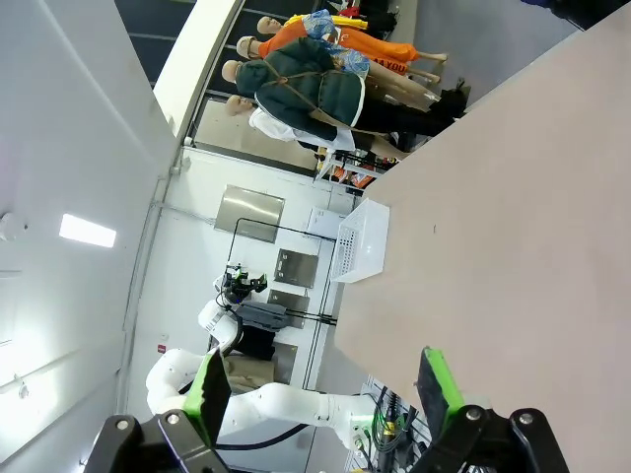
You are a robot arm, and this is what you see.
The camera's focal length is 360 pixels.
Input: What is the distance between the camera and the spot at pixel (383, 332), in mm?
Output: 855 millimetres from the camera.
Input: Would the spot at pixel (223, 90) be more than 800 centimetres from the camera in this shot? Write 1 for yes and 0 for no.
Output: 0
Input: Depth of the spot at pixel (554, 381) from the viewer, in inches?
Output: Maybe 13.0 inches.
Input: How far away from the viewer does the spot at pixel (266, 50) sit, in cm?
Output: Somewhere near 206.4 centimetres.
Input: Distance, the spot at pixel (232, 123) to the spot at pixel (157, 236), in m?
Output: Around 1.731 metres, point to point.
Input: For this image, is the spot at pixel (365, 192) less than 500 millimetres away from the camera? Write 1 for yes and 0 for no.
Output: 0
